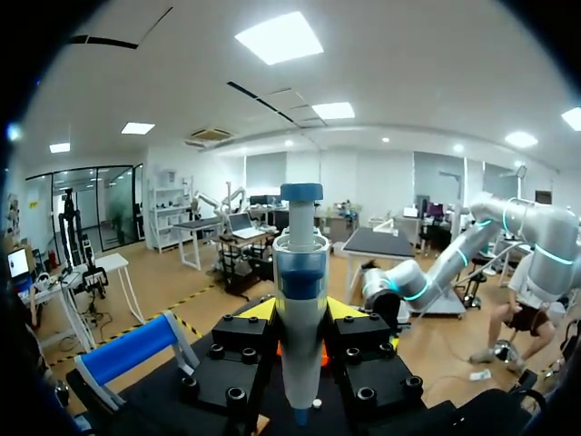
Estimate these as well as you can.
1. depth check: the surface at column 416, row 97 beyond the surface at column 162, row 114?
nope
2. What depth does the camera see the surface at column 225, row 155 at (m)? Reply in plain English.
Relative to the camera, the surface at column 225, row 155 sits at a depth of 5.65 m.
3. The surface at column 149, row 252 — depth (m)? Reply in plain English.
The depth of the surface at column 149, row 252 is 3.55 m.
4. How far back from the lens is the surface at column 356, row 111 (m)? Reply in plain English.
The z-distance from the camera to the surface at column 356, row 111 is 2.62 m.
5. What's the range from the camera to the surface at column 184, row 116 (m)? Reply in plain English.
The surface at column 184, row 116 is at a depth of 2.39 m.
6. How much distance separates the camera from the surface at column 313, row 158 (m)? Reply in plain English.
The camera sees the surface at column 313, row 158 at a depth of 5.28 m.
